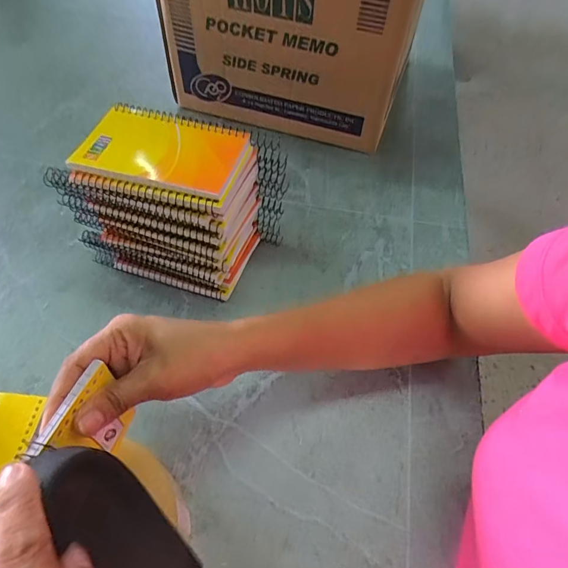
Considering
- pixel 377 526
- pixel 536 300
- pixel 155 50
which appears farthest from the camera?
pixel 155 50

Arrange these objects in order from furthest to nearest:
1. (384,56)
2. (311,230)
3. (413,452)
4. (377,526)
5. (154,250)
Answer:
(384,56) > (311,230) > (154,250) > (413,452) > (377,526)

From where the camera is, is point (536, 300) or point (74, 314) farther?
point (74, 314)

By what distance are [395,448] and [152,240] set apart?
0.923 feet

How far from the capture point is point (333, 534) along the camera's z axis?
305 mm

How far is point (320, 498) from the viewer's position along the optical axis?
318mm

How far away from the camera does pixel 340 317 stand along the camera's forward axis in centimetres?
31.5

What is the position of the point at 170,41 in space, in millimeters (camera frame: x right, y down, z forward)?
(-150, -322, 546)

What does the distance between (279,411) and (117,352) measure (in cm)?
16.0

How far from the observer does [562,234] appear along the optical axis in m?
0.264

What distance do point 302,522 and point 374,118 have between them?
0.701 m

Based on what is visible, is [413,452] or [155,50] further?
[155,50]

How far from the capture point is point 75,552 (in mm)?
187

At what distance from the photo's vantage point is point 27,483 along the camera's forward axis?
174 mm

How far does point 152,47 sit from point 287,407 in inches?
26.62

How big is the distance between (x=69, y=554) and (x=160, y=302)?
25.6 centimetres

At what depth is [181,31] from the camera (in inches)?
20.84

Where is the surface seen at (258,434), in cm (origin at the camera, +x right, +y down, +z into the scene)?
(-2.1, 12.6, 34.4)

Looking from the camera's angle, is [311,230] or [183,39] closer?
[311,230]

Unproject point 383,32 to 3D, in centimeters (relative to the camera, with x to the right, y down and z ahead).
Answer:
(10.7, -26.9, 44.1)

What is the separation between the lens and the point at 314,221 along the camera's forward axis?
0.488 meters

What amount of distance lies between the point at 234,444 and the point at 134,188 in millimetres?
222

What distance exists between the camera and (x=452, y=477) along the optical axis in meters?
0.330
